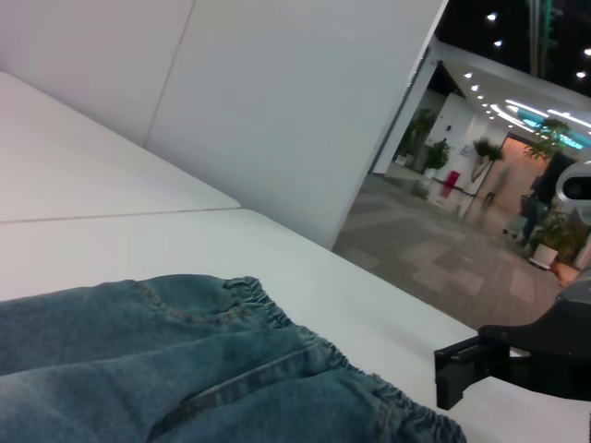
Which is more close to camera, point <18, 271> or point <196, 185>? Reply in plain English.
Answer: Closer: point <18, 271>
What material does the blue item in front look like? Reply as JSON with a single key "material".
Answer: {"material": "denim"}
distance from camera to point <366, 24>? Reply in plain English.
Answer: Somewhere near 82.3 cm.
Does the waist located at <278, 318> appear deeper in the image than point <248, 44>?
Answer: no
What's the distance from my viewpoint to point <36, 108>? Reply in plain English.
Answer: 90.5 cm.
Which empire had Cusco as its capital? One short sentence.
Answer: Cusco was the capital of the Inca Empire.
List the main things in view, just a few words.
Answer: denim garment, white table, pale partition, potted plants, gripper parts
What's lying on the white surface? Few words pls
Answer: a piece of folded clothing
